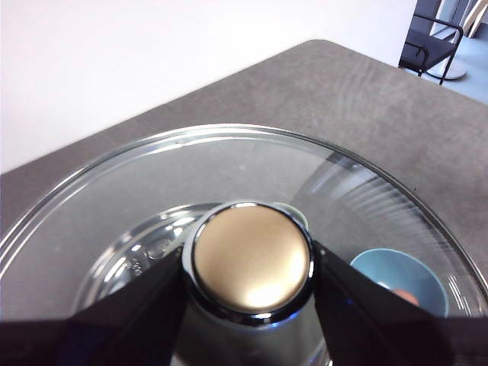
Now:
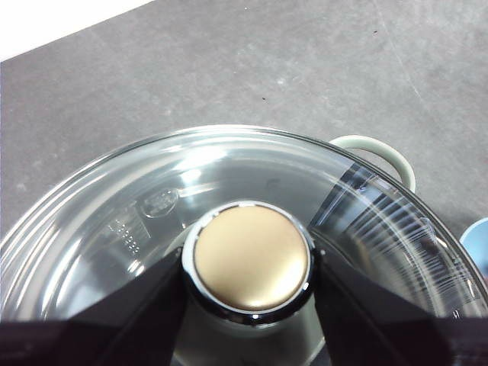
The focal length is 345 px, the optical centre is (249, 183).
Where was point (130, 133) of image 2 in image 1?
[135, 208]
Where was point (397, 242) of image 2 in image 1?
hidden
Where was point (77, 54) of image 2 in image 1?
[94, 152]
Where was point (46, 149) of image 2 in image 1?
[74, 222]
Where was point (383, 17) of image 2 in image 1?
[315, 117]
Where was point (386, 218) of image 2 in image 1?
hidden
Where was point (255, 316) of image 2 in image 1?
moved
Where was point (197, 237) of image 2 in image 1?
moved
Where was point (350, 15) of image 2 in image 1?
[292, 116]
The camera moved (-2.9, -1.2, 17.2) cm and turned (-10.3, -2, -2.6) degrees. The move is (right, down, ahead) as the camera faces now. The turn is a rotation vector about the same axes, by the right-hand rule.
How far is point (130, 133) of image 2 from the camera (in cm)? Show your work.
Same point in image 1: (135, 208)
Lens distortion: small
With the camera's turn undone = (135, 208) rotated by (10.3, 2, 2.6) degrees = (148, 141)
Shift in x = 148 − 130 = 18 px
Pixels from centre = 148 − 249 = -101 px
Depth = (focal length × move right − pixels from centre × move ahead) ÷ shift = (345 × (-2.9) − (-101) × 17.2) ÷ 18 = (-1000.5 − (-1737.2)) ÷ 18 = 736.7 ÷ 18 = 40.9 cm
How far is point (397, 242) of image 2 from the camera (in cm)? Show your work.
Same point in image 1: hidden, so can't triangulate
Depth by eye ≈ 16.3 cm
